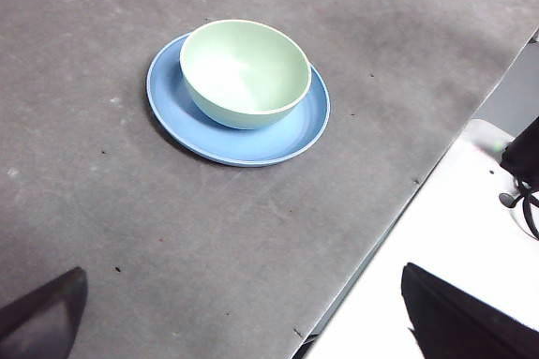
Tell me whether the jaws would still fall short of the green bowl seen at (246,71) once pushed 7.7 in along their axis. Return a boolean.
True

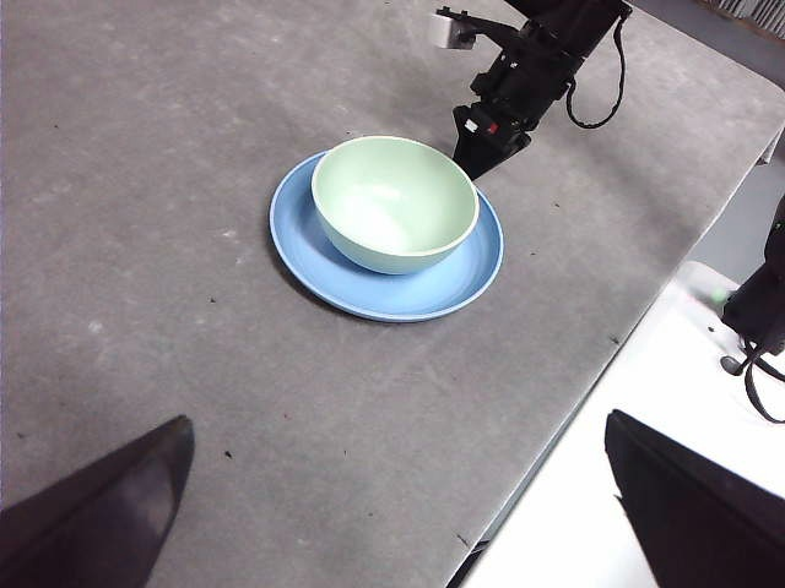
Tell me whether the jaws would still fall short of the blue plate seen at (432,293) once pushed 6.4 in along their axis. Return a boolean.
True

